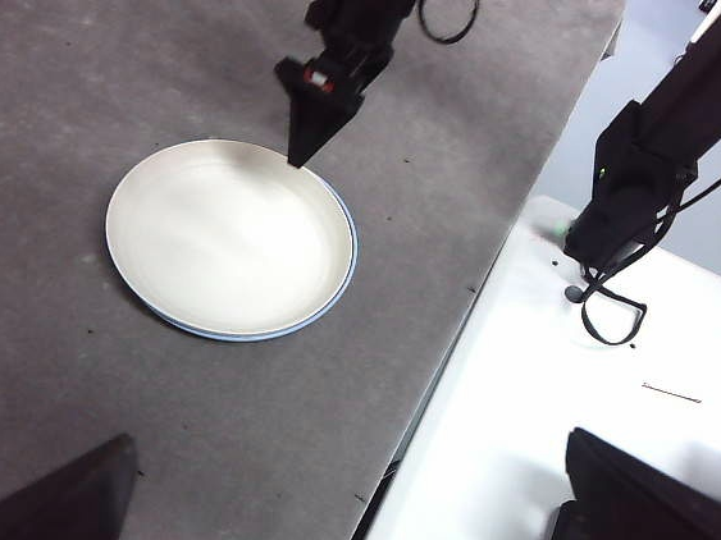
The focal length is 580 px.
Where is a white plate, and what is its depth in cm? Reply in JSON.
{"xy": [232, 239], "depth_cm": 51.9}
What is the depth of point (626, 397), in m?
0.511
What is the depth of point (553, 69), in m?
0.737
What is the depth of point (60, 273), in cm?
48.1
